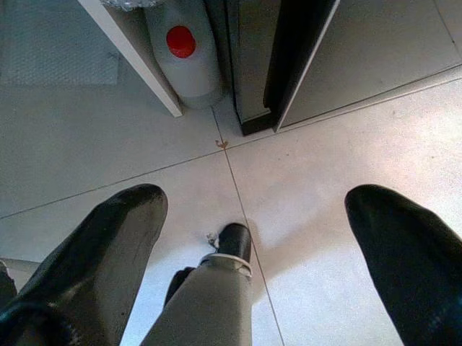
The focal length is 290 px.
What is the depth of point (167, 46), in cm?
46.8
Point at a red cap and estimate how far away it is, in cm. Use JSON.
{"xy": [184, 50], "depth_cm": 46.3}
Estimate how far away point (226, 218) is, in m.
0.656
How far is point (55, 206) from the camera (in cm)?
67.8
